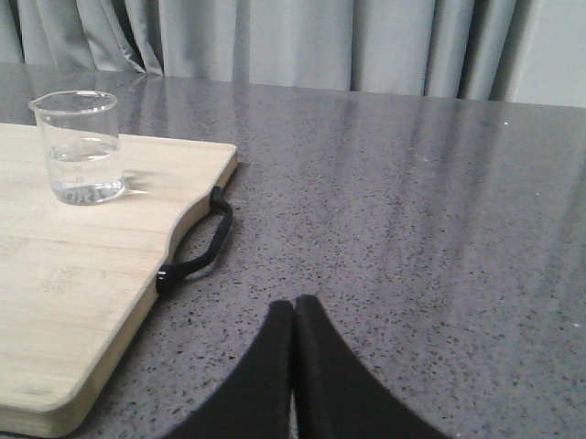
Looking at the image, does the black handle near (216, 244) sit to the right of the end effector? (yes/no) no
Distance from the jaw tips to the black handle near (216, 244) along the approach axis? ~0.140 m
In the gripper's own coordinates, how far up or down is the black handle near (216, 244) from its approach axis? down: 0.040 m
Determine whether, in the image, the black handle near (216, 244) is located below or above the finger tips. above
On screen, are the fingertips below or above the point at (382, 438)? above
